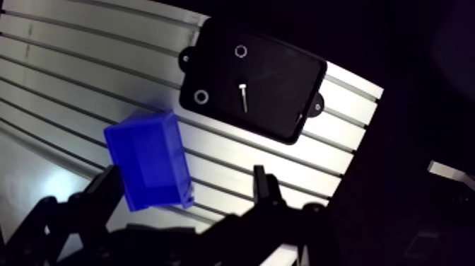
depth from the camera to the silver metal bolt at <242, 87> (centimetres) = 40
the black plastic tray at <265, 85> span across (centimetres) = 15
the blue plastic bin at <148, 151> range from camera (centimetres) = 47
